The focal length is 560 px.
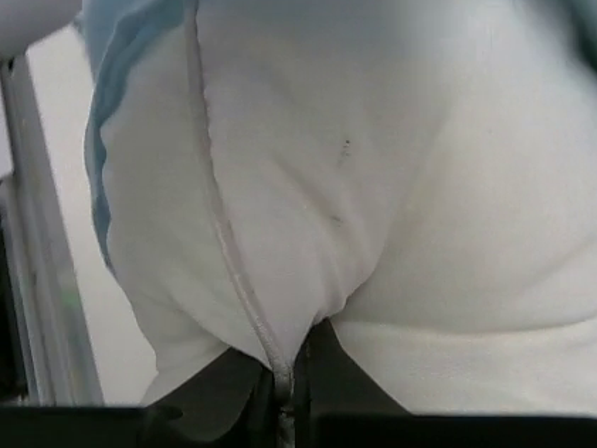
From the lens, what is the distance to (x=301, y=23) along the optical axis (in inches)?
4.63

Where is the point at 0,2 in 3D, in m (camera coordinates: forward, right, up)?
(0.597, -0.311, 0.231)

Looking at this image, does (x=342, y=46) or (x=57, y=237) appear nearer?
(x=342, y=46)

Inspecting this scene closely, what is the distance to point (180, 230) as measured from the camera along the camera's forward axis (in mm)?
111

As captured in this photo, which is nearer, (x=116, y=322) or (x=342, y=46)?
(x=342, y=46)

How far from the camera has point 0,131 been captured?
1.854 feet

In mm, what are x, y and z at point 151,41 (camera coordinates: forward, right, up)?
(117, -30, 38)

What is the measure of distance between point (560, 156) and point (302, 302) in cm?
7.5

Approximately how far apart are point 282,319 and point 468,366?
0.167 feet

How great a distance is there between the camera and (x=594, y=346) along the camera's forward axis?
14.1 cm

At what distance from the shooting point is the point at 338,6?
11.9 cm

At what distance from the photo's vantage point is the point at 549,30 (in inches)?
5.47

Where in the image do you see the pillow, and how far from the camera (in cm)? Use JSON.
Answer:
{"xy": [433, 186], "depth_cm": 12.5}

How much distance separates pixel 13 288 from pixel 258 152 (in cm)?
44.0

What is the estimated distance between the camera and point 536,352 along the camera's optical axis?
0.443 feet

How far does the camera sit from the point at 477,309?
5.12 inches

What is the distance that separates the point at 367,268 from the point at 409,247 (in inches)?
0.44

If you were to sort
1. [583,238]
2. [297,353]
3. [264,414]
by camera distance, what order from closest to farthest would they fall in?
[264,414] < [297,353] < [583,238]
